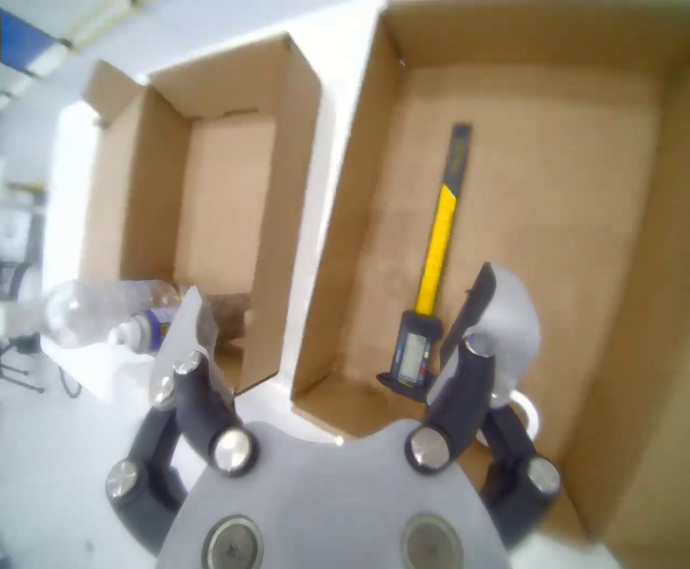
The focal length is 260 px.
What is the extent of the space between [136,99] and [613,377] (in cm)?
54.8

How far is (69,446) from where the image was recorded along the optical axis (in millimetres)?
845

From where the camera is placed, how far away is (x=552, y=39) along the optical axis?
165 mm

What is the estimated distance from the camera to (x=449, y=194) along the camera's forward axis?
8.30 inches

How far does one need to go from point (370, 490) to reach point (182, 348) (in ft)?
0.24

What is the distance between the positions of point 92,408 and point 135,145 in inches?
33.67

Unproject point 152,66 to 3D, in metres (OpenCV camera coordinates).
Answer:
(-1.326, -1.525, 1.755)

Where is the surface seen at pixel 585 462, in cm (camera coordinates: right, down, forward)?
(16.7, 12.4, 15.8)

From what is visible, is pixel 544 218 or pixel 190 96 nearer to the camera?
pixel 544 218

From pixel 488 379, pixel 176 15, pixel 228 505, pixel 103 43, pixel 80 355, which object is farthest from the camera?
pixel 103 43

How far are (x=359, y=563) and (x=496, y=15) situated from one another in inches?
11.11

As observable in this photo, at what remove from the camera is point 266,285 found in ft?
0.79

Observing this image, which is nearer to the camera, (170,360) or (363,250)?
(170,360)

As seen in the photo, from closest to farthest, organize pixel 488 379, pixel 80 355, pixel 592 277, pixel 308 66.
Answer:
pixel 488 379 < pixel 592 277 < pixel 308 66 < pixel 80 355

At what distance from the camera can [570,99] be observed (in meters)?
0.18

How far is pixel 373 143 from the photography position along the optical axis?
22.0cm

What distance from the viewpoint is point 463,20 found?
0.17 meters

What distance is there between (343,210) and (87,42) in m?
4.05

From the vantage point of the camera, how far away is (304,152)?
0.26 meters

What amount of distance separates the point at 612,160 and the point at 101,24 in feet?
13.19

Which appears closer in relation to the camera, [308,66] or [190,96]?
[308,66]

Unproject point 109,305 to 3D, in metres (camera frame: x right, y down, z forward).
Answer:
(-0.221, 0.027, 0.245)

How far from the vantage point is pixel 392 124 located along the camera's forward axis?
236 mm
